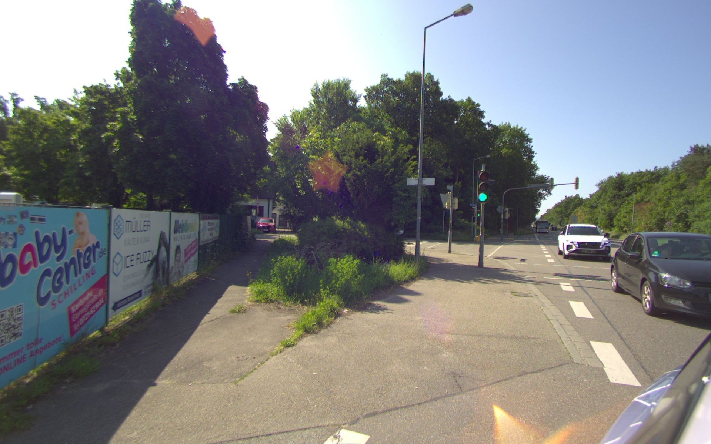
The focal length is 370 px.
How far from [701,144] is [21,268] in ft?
244

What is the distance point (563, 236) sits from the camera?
19.5 metres

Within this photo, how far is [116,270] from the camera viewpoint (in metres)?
4.83

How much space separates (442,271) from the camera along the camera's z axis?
11624 millimetres

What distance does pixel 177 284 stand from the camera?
24.0 feet

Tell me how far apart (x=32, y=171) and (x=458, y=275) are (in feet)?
79.2

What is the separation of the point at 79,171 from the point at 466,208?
46142mm

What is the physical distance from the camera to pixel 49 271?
11.2 ft

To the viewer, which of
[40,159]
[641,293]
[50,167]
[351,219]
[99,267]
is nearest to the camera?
[99,267]

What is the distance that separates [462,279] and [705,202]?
52074mm

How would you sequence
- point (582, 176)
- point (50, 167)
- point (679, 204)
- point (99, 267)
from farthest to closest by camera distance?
point (679, 204), point (582, 176), point (50, 167), point (99, 267)

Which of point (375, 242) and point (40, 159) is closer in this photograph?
point (375, 242)

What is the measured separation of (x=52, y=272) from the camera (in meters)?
3.46

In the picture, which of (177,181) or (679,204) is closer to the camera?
(177,181)

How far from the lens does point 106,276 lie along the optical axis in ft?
15.0

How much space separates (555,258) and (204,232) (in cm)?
1515

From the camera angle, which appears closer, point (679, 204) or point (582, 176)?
point (582, 176)

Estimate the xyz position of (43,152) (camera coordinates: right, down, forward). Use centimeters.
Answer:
(-1777, -366, 2129)

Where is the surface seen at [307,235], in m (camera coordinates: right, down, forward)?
(-1.32, 0.52, 11.30)

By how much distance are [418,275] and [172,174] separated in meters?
9.91

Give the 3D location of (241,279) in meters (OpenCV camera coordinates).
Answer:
(-2.67, 1.46, 9.01)

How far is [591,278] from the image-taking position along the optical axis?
35.1 ft

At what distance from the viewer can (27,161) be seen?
21006 mm
